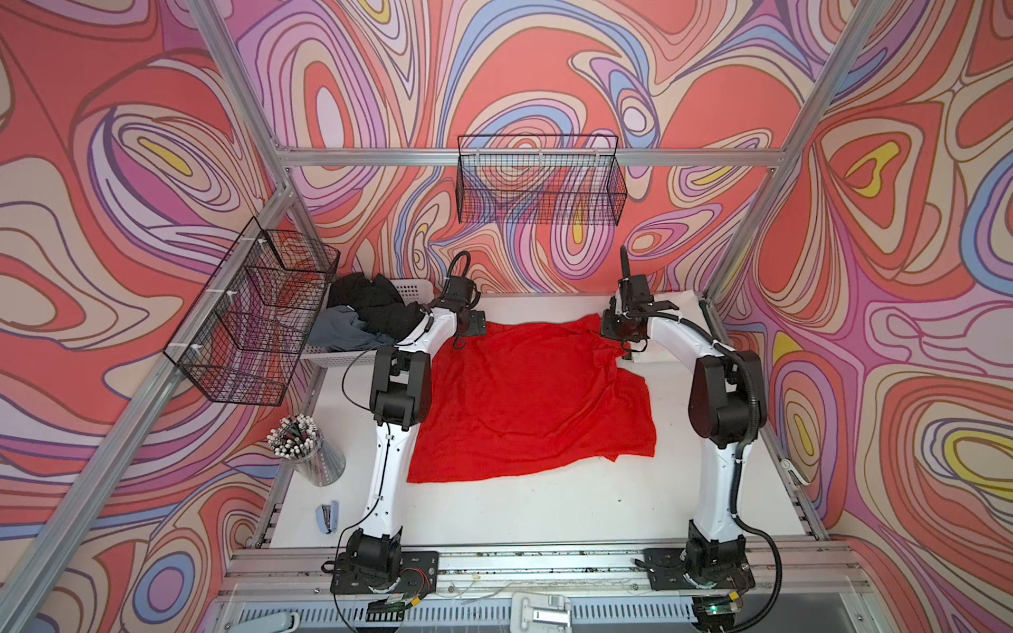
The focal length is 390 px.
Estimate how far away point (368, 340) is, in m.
1.018
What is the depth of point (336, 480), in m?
0.862
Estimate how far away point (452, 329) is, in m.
0.829
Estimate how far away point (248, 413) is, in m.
0.837
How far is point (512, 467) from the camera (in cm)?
86.0
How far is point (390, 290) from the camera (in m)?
1.131
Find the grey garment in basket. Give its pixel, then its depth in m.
(335, 329), 1.013 m
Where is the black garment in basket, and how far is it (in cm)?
(380, 304), 107.9 cm
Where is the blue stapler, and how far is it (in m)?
(328, 515), 0.799 m
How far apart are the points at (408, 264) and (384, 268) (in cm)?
7.8
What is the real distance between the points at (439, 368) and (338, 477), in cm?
35.7
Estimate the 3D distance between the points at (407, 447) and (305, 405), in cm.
53.1
